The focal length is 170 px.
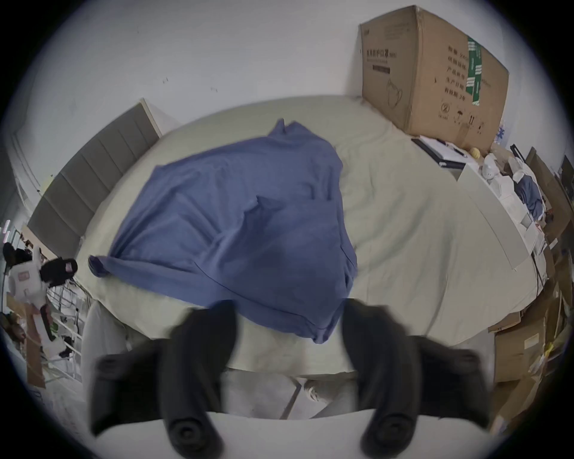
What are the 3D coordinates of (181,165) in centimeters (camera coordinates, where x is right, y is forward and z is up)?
(-34.3, 46.0, 21.1)

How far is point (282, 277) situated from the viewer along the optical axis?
0.209 m

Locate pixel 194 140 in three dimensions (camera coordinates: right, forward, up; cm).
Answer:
(-41.7, 62.5, 40.5)

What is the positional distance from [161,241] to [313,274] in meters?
0.301

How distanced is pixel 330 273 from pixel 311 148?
0.294 m

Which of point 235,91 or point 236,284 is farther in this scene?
point 235,91

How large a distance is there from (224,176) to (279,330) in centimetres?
33.2

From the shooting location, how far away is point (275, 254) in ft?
0.752

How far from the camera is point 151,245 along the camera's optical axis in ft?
0.933

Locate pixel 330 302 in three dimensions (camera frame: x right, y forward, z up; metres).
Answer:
(0.051, 0.183, -0.085)

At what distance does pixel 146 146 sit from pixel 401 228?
4.825ft

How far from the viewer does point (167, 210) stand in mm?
337

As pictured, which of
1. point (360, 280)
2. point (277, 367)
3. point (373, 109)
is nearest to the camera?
point (277, 367)

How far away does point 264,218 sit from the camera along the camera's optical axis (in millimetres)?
270

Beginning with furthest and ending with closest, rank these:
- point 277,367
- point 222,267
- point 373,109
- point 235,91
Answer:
point 235,91 → point 373,109 → point 222,267 → point 277,367

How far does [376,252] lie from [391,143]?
1.210ft

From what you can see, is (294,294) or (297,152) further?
(297,152)

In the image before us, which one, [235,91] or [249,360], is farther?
[235,91]

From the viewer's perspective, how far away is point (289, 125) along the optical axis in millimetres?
475

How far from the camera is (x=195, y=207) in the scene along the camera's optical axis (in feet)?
1.042

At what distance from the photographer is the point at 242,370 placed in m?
0.162

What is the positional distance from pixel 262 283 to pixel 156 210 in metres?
0.346

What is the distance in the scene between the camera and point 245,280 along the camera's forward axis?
214 mm
